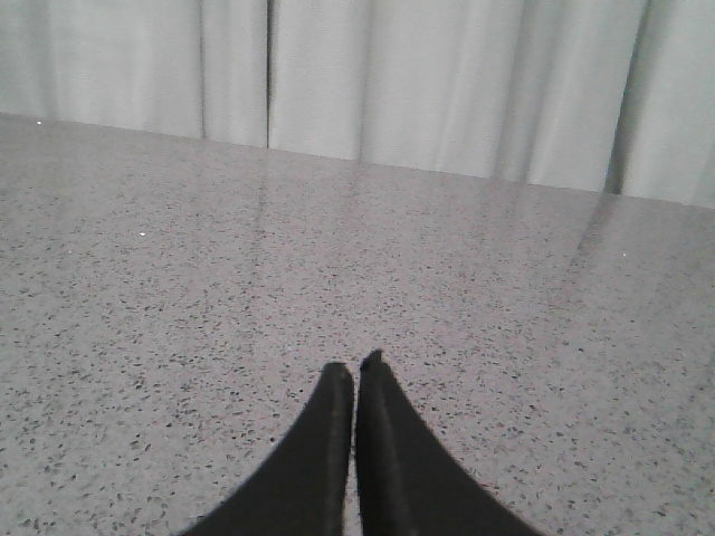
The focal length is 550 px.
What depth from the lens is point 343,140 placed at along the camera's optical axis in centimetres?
62.2

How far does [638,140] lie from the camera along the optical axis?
2.082 feet

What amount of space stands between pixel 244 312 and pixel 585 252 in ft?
0.98

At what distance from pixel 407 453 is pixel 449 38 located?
0.57 m

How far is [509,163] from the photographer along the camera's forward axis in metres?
0.65

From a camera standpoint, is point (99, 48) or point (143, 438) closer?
point (143, 438)

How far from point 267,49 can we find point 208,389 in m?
0.44

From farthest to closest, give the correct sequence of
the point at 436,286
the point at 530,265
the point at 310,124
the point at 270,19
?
1. the point at 310,124
2. the point at 270,19
3. the point at 530,265
4. the point at 436,286

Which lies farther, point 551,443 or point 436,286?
point 436,286

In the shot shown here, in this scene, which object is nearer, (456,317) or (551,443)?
(551,443)

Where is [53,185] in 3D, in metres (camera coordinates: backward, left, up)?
(-0.439, 0.241, 0.047)

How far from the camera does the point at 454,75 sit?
0.59 m

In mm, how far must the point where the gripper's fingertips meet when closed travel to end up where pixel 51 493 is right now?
133

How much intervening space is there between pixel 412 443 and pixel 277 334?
21.4cm

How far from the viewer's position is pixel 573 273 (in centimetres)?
41.9

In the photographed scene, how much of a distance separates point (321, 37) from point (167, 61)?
0.533ft

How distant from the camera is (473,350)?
0.30 metres

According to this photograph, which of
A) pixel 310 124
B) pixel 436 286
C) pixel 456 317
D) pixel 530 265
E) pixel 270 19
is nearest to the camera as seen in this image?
pixel 456 317

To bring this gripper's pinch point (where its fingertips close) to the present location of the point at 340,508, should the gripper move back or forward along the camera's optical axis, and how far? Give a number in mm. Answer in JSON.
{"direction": "back", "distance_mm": 50}

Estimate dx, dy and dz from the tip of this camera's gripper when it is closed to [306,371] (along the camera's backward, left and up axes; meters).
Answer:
(-0.147, 0.024, -0.027)

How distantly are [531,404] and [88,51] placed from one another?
21.96 inches

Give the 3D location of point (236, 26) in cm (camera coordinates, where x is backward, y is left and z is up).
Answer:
(-56.6, 12.5, 22.4)

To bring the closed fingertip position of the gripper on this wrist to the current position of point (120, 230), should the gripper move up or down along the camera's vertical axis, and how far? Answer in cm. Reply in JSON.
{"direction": "up", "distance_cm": 4.4}

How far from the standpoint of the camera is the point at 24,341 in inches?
10.11

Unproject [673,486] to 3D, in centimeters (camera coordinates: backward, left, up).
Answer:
(-22.8, -12.9, -9.9)

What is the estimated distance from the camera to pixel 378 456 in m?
0.08

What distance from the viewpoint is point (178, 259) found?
351 millimetres
